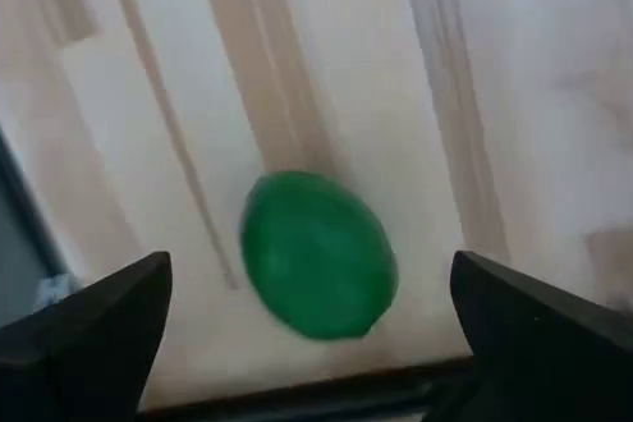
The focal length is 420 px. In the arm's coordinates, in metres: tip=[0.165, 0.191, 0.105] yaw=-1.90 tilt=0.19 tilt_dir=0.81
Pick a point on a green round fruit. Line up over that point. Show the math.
Green round fruit: pixel (319, 256)
Where the gripper would land: (326, 188)
Error right in the picture ≈ -0.001 m
Error up in the picture ≈ -0.026 m
Picture right, in the arm's axes = (cos(yaw), sin(yaw)) = (cos(-1.90), sin(-1.90)) = (-0.323, -0.946)
Picture up, in the arm's axes = (-sin(yaw), cos(yaw)) = (0.946, -0.323)
Move = error right × picture right + error up × picture up = -0.001 × (-0.323, -0.946) + (-0.026) × (0.946, -0.323) = (-0.024, 0.009) m
Goal = tip + move = (0.165, 0.191) + (-0.024, 0.009) = (0.141, 0.200) m
Distance to move = √((-0.024)² + 0.009²) = 0.026 m
Already lined up (within 0.02 m)? 0.026 ≥ 0.02, so no
